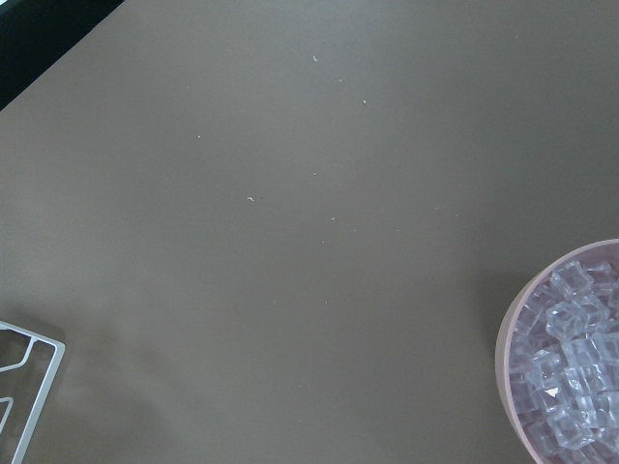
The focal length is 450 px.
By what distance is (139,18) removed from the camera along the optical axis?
49.0 centimetres

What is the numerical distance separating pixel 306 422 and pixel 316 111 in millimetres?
304

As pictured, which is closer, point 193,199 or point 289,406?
point 289,406

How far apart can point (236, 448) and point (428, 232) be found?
0.884ft

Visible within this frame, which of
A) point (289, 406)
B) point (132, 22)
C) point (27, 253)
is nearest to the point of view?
point (289, 406)

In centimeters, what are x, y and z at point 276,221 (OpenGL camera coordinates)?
(-3.3, 1.3, -44.5)

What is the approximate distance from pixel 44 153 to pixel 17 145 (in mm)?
31

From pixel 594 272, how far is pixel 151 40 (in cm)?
48.5

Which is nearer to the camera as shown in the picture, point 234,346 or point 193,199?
point 234,346

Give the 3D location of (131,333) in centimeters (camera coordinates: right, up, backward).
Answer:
(-17.1, -9.4, -43.0)

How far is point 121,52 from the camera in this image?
484 millimetres

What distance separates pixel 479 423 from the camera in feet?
1.329

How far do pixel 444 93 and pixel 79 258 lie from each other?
0.404 meters

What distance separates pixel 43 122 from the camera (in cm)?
47.2

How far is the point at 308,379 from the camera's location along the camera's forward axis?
0.417 meters

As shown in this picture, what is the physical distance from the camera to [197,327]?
1.408 feet

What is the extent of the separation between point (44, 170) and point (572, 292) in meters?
0.511

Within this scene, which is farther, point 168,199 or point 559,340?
point 168,199

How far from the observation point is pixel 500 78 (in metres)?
0.464

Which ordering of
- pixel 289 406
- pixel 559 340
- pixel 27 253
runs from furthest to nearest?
pixel 27 253 → pixel 289 406 → pixel 559 340

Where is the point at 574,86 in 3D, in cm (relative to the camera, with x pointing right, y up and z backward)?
(27.1, 15.2, -46.0)

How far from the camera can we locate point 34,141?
1.538 ft

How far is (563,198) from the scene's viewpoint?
17.30 inches
